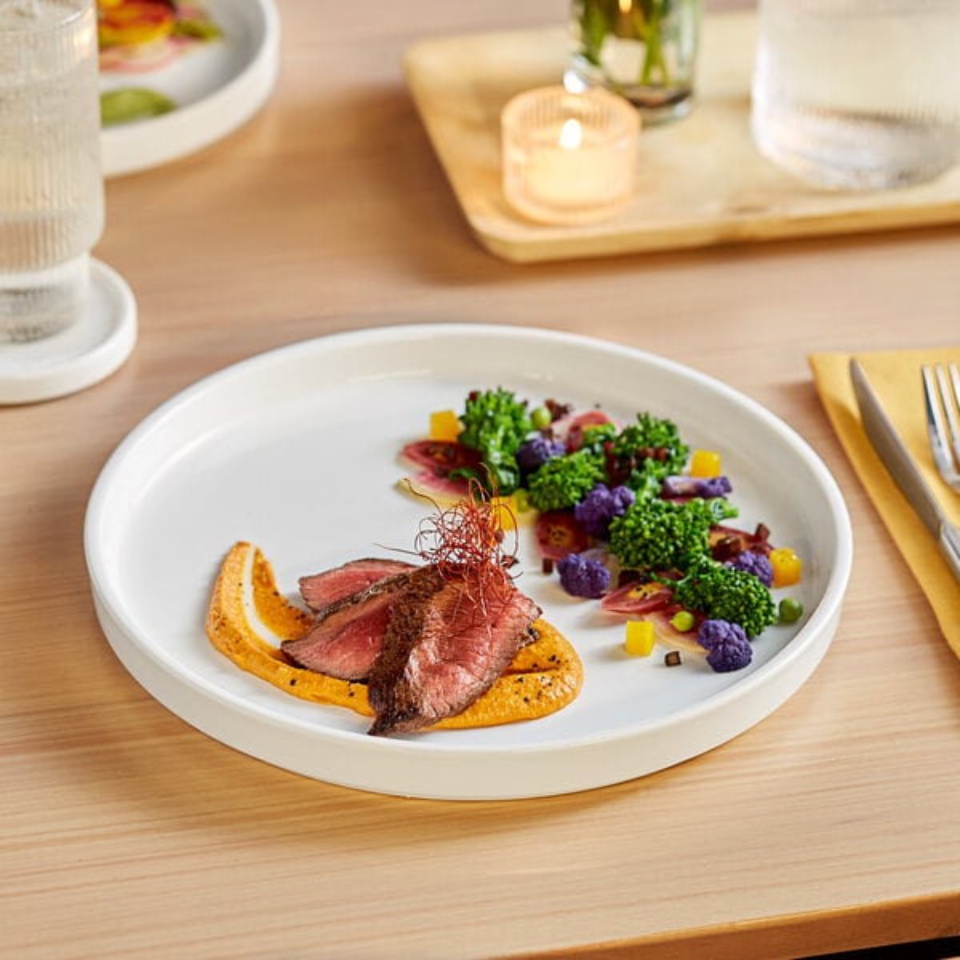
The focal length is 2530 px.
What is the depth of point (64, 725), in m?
0.864
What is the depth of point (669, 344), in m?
1.066
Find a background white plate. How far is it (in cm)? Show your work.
Pixel: (348, 504)
Opposite edges: (92, 517), (840, 594)
Span in pixels = sqrt((840 - 92)^2 + (594 - 517)^2) = 752 px
True span: about 28.1 cm
Distance from the camera = focal length * true span / span in pixels = 2530 * 28.1 / 752 = 94.5 cm
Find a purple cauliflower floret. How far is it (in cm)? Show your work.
Pixel: (695, 487)
Opposite edges: (663, 485), (732, 487)
Span in pixels = sqrt((732 - 663)^2 + (487 - 485)^2) = 69 px
True span: about 2.6 cm
Distance from the camera = focal length * true span / span in pixels = 2530 * 2.6 / 69 = 95.3 cm
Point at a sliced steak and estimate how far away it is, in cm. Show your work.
Pixel: (444, 653)
Opposite edges: (370, 728), (519, 591)
Span in pixels = sqrt((519 - 370)^2 + (728 - 591)^2) = 202 px
True span: about 6.9 cm
Distance from the camera = focal length * true span / span in pixels = 2530 * 6.9 / 202 = 86.4 cm
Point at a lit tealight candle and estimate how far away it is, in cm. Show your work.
Pixel: (568, 154)
Opposite edges: (504, 168), (636, 140)
Span in pixels = sqrt((636 - 504)^2 + (168 - 140)^2) = 135 px
True span: about 6.0 cm
Distance from the camera = focal length * true span / span in pixels = 2530 * 6.0 / 135 = 112.4 cm
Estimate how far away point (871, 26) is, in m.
1.112
